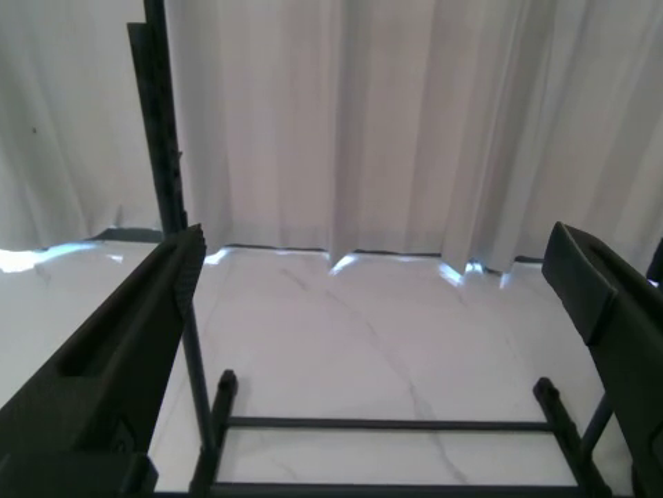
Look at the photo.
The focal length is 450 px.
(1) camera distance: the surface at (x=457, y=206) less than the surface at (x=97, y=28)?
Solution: No
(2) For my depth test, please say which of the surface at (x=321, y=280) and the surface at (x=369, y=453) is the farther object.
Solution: The surface at (x=321, y=280)
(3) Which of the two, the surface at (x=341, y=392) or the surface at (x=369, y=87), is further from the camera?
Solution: The surface at (x=369, y=87)
